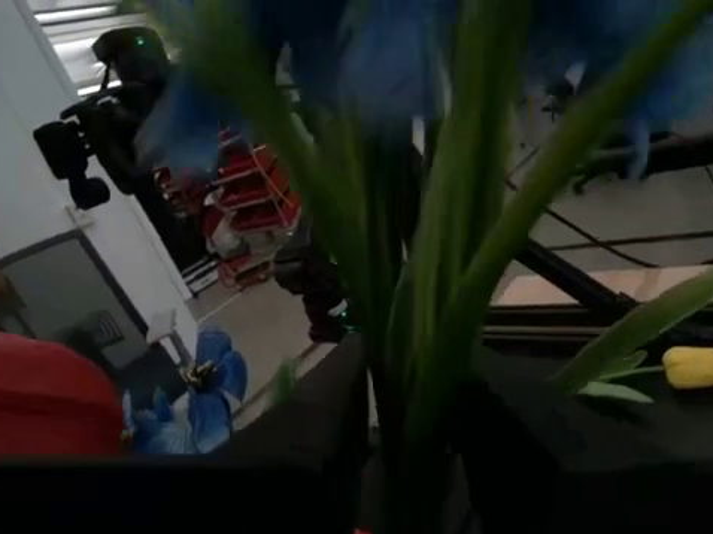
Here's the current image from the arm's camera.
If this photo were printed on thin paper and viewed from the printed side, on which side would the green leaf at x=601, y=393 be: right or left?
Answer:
Right.
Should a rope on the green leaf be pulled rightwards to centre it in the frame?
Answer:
No.
